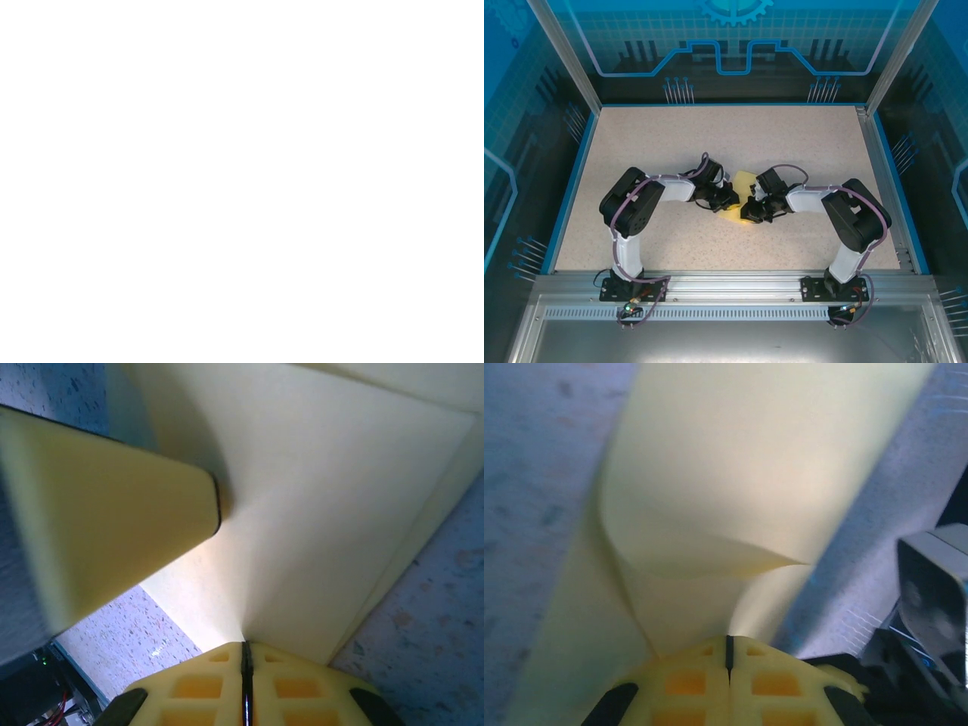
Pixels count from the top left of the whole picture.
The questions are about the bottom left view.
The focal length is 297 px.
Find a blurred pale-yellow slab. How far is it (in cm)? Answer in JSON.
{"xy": [98, 507], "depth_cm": 4.9}
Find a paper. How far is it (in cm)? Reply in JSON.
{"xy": [324, 514], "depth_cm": 5.9}
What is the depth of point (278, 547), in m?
0.070
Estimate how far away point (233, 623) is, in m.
0.094
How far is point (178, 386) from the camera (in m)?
0.072
